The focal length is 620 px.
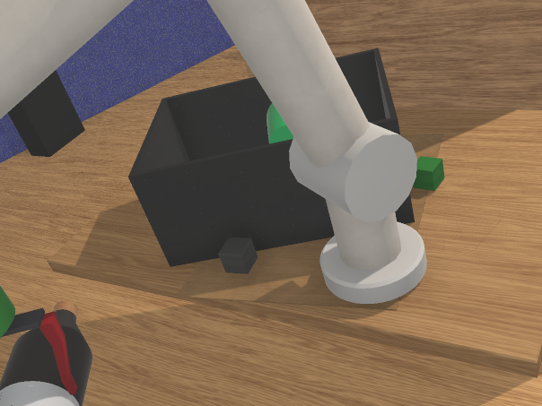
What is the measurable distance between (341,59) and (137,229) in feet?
1.490

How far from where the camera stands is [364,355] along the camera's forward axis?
65.85 inches

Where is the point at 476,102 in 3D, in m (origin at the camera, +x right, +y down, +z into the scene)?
(0.430, -0.211, 1.304)

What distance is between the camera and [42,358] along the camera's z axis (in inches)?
25.65

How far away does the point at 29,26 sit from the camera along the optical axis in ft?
1.565

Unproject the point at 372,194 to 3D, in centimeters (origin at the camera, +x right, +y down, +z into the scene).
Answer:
(11.6, -0.9, 70.5)

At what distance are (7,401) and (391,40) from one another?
102.6cm

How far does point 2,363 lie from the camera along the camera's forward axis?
2.049 metres

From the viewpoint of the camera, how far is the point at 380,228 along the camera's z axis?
758 mm

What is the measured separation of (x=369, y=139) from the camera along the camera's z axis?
67.9 centimetres

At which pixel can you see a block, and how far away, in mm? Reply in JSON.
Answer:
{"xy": [238, 255], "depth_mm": 887}

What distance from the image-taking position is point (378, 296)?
0.774 m

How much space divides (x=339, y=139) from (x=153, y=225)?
1.204 ft

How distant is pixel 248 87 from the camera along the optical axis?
3.496 feet

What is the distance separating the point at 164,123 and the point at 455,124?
1.666 ft
